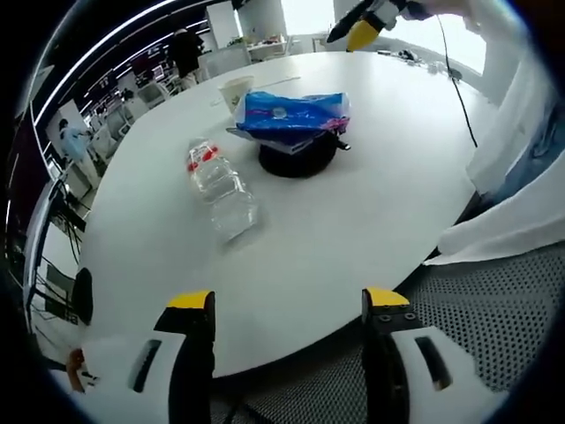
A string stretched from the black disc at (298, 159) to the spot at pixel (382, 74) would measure 24.4 inches.
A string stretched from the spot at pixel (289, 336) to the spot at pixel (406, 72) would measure 39.7 inches.
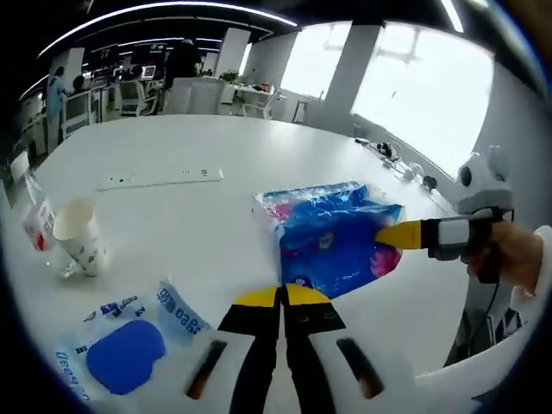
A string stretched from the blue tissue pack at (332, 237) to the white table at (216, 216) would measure 8.3 inches.
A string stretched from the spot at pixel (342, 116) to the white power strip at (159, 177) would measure 107.0 inches.
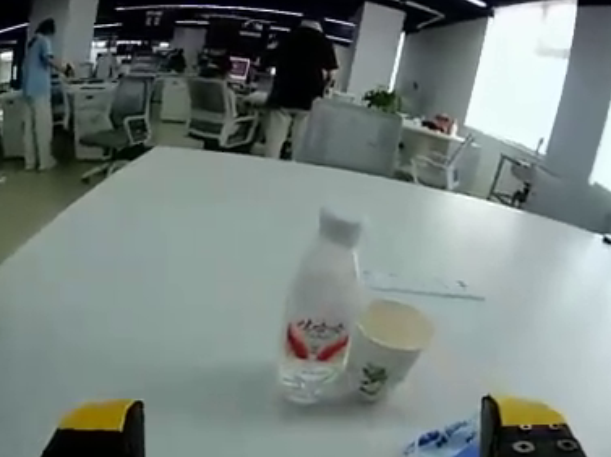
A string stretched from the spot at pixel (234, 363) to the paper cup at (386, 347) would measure 5.9 inches.
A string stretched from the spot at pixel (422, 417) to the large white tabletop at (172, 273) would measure 13.5 inches.
